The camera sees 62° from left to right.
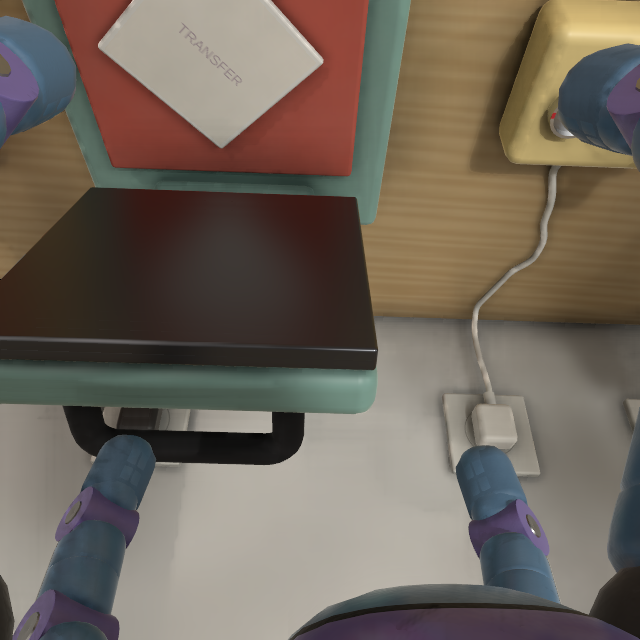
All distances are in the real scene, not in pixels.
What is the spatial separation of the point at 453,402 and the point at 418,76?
0.313 meters

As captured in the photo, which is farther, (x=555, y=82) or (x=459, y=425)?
(x=459, y=425)

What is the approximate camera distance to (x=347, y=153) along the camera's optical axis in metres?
0.365

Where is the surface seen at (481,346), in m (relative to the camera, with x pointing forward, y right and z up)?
(0.597, 0.180, -0.030)

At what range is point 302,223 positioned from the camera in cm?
31.4

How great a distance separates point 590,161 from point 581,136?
290 mm

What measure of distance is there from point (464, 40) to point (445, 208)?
150 millimetres

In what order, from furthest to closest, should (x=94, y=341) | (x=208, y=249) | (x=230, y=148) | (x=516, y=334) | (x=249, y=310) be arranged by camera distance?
(x=516, y=334) → (x=230, y=148) → (x=208, y=249) → (x=249, y=310) → (x=94, y=341)

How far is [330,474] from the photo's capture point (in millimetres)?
507

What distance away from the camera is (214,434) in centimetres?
27.3

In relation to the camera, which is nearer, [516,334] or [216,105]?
[216,105]

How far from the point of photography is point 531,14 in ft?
1.123

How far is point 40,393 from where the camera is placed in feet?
0.748

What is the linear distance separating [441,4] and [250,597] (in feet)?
1.517

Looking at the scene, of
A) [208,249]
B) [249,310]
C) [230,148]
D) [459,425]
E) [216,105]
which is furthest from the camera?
[459,425]

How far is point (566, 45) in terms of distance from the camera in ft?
1.028

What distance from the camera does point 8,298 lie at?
0.780ft

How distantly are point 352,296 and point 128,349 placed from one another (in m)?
0.101

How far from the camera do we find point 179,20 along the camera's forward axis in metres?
0.290

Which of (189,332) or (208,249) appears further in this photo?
(208,249)

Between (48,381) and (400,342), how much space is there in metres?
0.424

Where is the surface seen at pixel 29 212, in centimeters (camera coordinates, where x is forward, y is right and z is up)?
(49.0, -26.6, 9.8)

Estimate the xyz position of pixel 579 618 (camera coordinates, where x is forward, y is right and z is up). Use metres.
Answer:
(0.033, 0.016, -0.018)
